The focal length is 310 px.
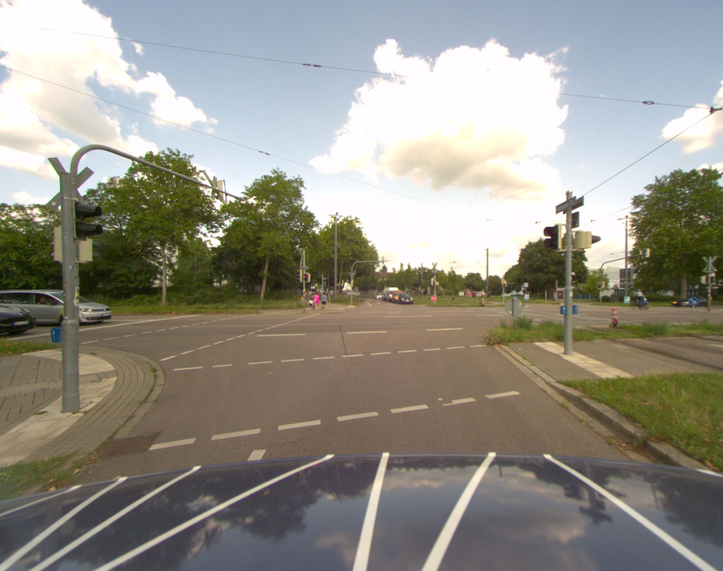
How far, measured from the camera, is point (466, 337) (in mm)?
10501

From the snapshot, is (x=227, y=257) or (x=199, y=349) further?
(x=227, y=257)

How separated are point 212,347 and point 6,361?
454 centimetres

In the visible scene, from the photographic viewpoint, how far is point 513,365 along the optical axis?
253 inches

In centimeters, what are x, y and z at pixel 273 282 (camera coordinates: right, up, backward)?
(-1114, 37, -4174)

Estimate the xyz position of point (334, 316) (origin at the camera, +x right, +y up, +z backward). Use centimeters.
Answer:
(-173, -201, -2058)

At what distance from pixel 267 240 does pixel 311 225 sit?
6.51 metres

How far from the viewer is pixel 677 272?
128 feet

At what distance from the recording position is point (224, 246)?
40940 mm

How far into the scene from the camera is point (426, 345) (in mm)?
9171

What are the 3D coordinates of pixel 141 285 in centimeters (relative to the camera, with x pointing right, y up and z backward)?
(-2179, -5, -3335)

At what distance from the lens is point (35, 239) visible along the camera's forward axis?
31.7m

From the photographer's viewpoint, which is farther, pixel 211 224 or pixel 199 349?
pixel 211 224

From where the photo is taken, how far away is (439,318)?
58.2ft

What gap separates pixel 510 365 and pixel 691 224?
171 ft

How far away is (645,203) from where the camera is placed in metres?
40.6

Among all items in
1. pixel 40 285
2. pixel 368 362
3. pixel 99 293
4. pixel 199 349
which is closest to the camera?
pixel 368 362

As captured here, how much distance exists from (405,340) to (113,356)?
323 inches

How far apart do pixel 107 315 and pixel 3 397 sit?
1171 cm

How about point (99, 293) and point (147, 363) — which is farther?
point (99, 293)

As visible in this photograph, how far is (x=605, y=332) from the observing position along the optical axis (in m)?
11.4

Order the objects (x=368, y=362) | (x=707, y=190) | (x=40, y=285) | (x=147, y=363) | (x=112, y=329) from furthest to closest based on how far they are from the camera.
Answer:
1. (x=707, y=190)
2. (x=40, y=285)
3. (x=112, y=329)
4. (x=147, y=363)
5. (x=368, y=362)

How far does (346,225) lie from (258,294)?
15559 mm
